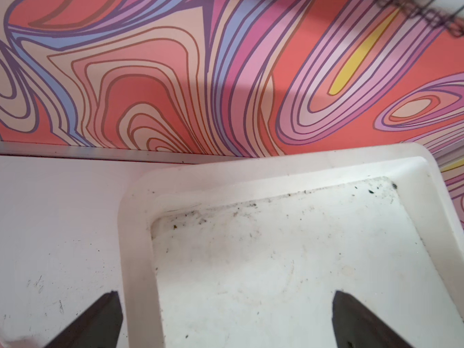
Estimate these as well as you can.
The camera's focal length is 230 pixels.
Prompt: Would moving the gripper 40 millimetres in its pointing direction leave it still before the top tray at (286, 163)? (Y/N)
Response: Y

Prompt: Give me the side offset to the top tray at (286, 163), measured from the fingertips. Roughly is fine. Answer in a sentence.
Response: With respect to the gripper tips, the lateral displacement of the top tray at (286, 163) is 42 millimetres right.

